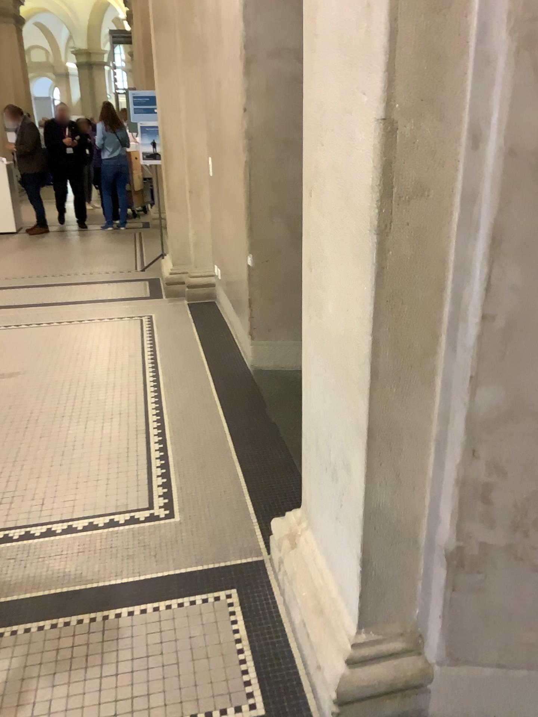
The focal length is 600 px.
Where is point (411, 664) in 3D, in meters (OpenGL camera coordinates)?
(0.36, -0.79, -1.53)

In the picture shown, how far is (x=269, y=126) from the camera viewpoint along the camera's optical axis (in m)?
3.37

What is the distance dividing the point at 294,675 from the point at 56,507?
1277mm

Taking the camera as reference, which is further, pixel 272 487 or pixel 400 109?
pixel 272 487

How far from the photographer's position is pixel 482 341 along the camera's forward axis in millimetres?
1197

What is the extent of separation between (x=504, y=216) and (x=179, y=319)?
12.9ft

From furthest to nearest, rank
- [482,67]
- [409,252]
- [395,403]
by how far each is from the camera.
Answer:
[395,403] > [409,252] > [482,67]

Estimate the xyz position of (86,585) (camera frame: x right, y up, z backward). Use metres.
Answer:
(-0.63, -0.79, -2.06)

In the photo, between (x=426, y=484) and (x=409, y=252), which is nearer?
(x=409, y=252)

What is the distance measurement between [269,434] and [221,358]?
1067 millimetres

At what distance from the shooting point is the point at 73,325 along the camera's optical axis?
4.83 metres

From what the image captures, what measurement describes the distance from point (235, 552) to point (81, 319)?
325 cm

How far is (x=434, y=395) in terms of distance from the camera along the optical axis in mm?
1327

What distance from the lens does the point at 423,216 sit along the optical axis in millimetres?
1181

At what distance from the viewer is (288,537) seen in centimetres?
198

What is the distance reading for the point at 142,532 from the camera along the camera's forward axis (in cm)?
235

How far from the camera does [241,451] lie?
2893 millimetres

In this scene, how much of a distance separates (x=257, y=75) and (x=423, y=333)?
8.26ft

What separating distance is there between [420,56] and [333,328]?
0.64 metres

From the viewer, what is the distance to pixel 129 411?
3.31 metres

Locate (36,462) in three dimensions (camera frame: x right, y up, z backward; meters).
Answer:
(-1.11, -0.50, -2.85)

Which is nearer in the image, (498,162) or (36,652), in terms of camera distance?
(498,162)

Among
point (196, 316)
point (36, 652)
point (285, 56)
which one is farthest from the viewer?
point (196, 316)
